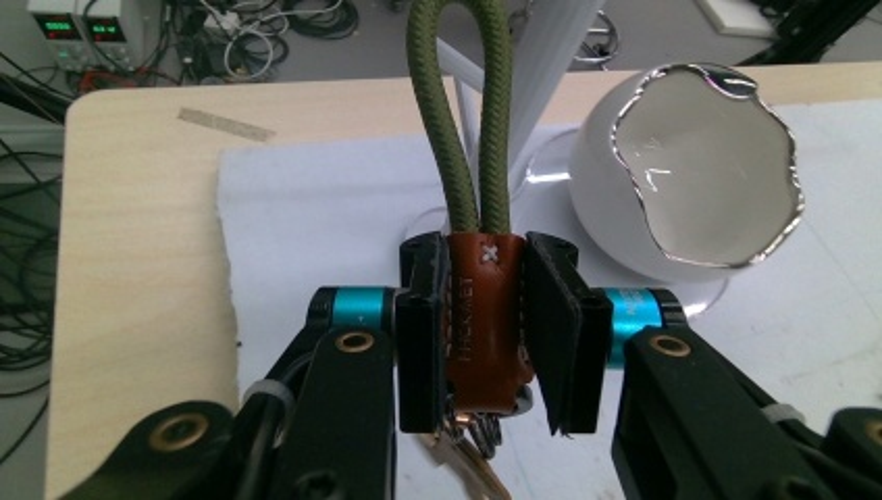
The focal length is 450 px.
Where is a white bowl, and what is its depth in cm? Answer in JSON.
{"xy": [687, 192], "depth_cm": 31.8}
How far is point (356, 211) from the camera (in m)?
0.299
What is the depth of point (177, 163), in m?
0.309
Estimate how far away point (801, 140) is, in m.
0.455
